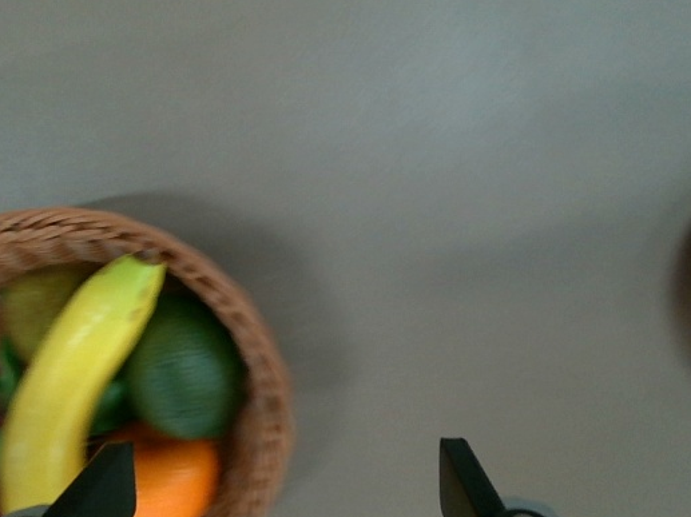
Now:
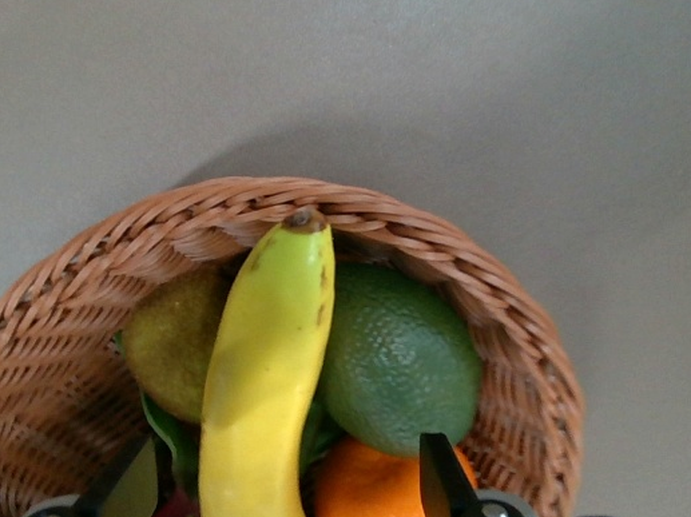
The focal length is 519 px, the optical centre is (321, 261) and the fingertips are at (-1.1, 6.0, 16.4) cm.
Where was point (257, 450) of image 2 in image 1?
[60, 387]
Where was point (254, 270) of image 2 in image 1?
[103, 274]
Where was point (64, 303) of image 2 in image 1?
out of view
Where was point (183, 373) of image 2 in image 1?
[37, 328]
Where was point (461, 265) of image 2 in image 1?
[241, 318]
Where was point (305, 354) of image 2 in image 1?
[113, 336]
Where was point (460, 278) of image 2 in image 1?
[236, 326]
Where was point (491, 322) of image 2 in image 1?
[252, 364]
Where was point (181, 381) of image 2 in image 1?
[33, 333]
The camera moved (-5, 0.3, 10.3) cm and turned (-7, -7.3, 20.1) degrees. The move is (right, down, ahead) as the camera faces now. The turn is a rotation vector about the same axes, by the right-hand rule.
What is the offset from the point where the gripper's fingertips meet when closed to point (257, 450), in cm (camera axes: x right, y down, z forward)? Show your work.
In image 1: (60, 387)
Lens distortion: small
With the camera's turn undone = (60, 387) rotated by (7, 7.3, -20.1) degrees = (186, 383)
Disparity in x = 186 - 257 = -71 px
Pixels from centre = 186 - 321 = -135 px
Depth = (focal length × move right - pixels from centre × move ahead) / disparity = (519 × (-5) - (-135) × 10.3) / (-71) = (-2595 - (-1390.5)) / (-71) = -1204.5 / (-71) = 17.0 cm
Right of the camera = (x - centre x) × depth / focal length = (257 - 321) × 17.0 / 519 = -2.1 cm
Down from the camera = (y - centre y) × depth / focal length = (450 - 261) × 17.0 / 519 = 6.2 cm
From the fingertips = (right, down, depth) - fingertips = (-2.1, 6.2, 17.0) - (-1.1, 6.0, 16.4) = (-1.0, 0.2, 0.6) cm
Is that point where the fingertips would close? maybe
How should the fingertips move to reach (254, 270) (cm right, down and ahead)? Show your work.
In image 1: (103, 274)
Lens distortion: small
With the camera's turn undone = (103, 274) rotated by (7, 7.3, -20.1) degrees = (183, 272)
Disparity in x = 183 - 254 = -71 px
Pixels from centre = 183 - 321 = -138 px
Depth = (focal length × move right - pixels from centre × move ahead) / disparity = (519 × (-5) - (-138) × 10.3) / (-71) = (-2595 - (-1421.4)) / (-71) = -1173.6 / (-71) = 16.5 cm
Right of the camera = (x - centre x) × depth / focal length = (254 - 321) × 16.5 / 519 = -2.1 cm
Down from the camera = (y - centre y) × depth / focal length = (270 - 261) × 16.5 / 519 = 0.3 cm
From the fingertips = (right, down, depth) - fingertips = (-2.1, 0.3, 16.5) - (-1.1, 6.0, 16.4) = (-1.0, -5.7, 0.1) cm
Is that point where the fingertips would close? no
